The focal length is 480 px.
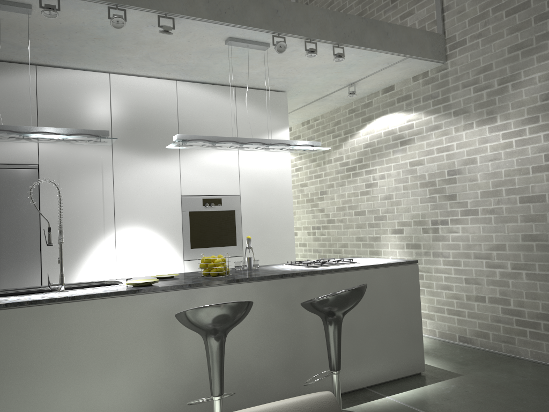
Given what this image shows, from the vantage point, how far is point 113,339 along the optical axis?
9.53 ft

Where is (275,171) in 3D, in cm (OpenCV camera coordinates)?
(2, -42, 571)

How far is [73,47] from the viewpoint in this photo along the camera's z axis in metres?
4.20

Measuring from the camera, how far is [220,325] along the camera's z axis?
262 cm

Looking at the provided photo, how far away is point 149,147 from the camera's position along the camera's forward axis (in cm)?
500

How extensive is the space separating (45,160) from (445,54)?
166 inches

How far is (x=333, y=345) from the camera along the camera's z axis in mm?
3084

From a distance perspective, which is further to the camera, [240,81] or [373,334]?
[240,81]

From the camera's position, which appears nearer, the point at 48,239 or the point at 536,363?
the point at 48,239

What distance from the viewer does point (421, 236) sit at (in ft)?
17.9

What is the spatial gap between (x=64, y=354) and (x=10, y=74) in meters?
2.93

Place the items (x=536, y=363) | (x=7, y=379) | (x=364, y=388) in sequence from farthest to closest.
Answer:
(x=536, y=363) > (x=364, y=388) > (x=7, y=379)

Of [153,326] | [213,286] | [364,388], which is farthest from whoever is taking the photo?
[364,388]

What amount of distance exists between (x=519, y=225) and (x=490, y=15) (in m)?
2.04

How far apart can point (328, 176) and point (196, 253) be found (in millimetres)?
2663

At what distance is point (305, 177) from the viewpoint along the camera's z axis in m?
7.58

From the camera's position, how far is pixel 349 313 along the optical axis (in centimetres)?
377

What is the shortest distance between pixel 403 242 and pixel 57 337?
13.4 ft

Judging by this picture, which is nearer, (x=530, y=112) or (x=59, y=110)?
(x=530, y=112)

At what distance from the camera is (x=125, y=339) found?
116 inches

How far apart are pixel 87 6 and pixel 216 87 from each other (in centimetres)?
208

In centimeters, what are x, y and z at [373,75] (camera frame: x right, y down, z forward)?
(113, -149, 542)

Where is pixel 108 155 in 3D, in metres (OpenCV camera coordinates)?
(-1.68, -0.51, 4.79)
